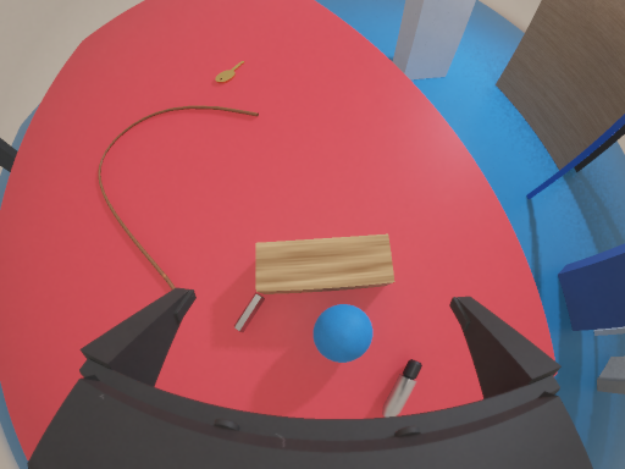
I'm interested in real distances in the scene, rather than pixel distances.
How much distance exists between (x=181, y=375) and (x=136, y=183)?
20.4 cm

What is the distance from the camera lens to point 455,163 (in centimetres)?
21.3

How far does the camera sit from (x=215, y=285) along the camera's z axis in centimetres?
18.6

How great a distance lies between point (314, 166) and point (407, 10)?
4.701 ft

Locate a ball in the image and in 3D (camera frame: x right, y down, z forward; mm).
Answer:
(342, 332), at (17, 57, 135)

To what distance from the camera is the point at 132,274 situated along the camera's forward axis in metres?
0.191

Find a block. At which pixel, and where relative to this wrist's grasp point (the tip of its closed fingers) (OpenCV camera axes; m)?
(324, 264), offset (0.004, -0.006, 0.073)

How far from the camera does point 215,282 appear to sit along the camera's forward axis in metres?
0.186

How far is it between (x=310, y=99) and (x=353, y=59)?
0.106 metres

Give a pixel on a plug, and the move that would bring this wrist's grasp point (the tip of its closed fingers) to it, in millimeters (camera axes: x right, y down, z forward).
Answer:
(402, 389), offset (60, 85, 54)

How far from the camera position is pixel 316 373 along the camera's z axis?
0.163 m

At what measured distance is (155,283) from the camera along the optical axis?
0.614 ft

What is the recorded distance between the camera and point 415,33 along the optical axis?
0.939 metres

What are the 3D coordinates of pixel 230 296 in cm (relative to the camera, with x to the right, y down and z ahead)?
(-6.5, 4.9, 18.3)

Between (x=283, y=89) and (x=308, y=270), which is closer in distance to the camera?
(x=308, y=270)

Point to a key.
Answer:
(227,75)

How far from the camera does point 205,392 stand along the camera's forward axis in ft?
0.519

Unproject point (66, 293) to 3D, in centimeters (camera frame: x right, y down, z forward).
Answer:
(-29.9, 7.2, 18.5)

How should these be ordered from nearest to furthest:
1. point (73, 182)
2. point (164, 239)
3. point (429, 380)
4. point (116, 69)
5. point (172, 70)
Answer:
1. point (429, 380)
2. point (164, 239)
3. point (73, 182)
4. point (172, 70)
5. point (116, 69)

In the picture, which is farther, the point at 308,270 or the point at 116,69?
the point at 116,69

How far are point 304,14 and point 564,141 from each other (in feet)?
6.053
